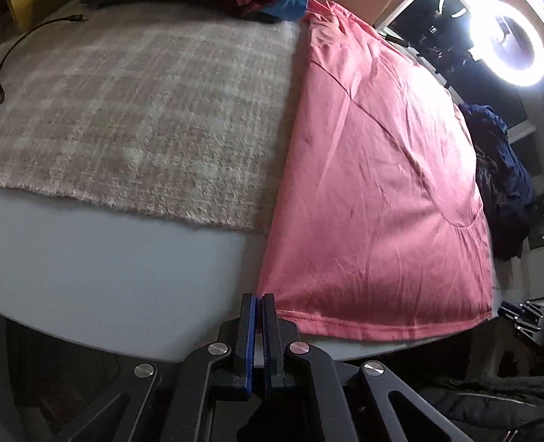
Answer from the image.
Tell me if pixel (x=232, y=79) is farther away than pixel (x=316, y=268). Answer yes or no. yes
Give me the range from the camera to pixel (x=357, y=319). about 13.0 cm
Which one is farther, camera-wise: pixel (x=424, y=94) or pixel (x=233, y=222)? pixel (x=424, y=94)
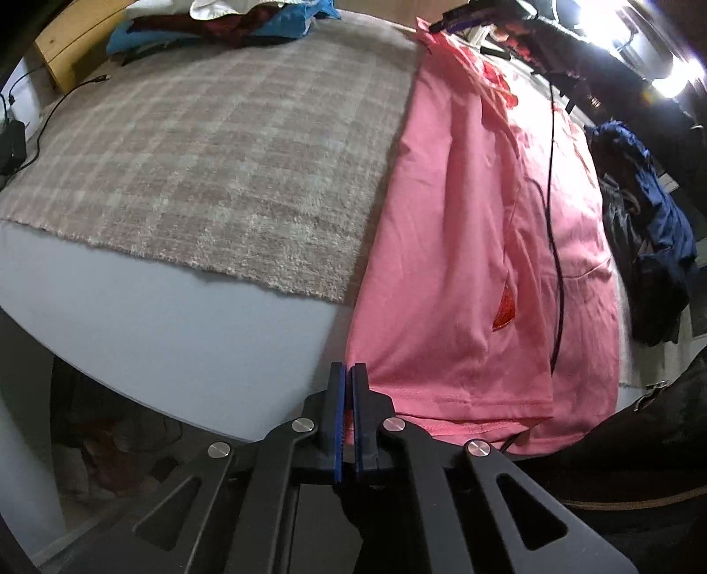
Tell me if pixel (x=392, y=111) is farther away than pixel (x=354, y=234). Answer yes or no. yes
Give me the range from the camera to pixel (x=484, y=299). about 17.4 cm
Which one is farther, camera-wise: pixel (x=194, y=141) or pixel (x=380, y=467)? pixel (x=194, y=141)
